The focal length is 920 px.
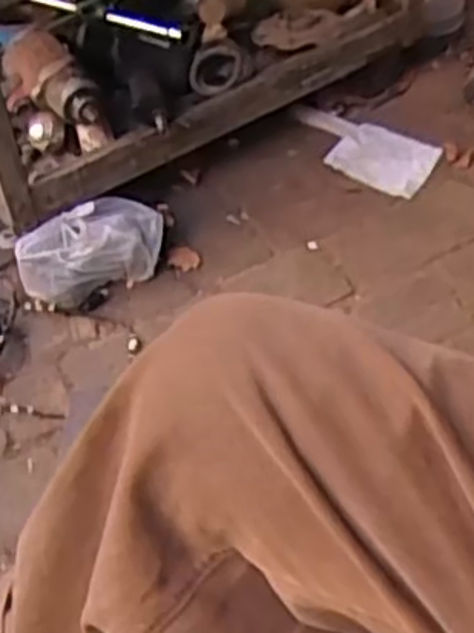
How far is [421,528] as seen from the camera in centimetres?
42.7

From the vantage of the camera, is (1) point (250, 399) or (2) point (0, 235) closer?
(1) point (250, 399)

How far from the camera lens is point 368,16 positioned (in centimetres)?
131.7

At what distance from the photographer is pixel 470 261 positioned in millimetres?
1193

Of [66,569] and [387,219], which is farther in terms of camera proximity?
[387,219]

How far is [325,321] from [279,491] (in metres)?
0.090

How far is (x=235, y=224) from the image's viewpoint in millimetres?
1212

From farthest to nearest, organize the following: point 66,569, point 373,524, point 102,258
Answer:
point 102,258, point 66,569, point 373,524

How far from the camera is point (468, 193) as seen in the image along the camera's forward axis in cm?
127.7

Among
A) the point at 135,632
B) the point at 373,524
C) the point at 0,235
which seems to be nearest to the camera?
the point at 373,524

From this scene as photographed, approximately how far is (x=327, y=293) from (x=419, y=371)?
68.9 centimetres

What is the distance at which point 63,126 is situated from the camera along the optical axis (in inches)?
44.53

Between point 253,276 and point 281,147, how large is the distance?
226 mm

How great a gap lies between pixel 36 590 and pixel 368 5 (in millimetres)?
983

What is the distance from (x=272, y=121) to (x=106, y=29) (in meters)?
0.262

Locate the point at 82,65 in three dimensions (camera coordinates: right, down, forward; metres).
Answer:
(-0.194, -0.315, 1.148)

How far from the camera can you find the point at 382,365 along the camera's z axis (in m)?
0.459

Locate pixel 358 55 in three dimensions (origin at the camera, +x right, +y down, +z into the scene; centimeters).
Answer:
(16.7, -36.2, 130.6)

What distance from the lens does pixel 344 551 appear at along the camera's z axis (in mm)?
443

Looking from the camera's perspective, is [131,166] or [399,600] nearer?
[399,600]

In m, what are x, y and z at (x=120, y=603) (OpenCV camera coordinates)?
(-0.067, 0.166, 0.527)

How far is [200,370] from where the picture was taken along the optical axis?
47.4cm

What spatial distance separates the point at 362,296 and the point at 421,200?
20.9 centimetres
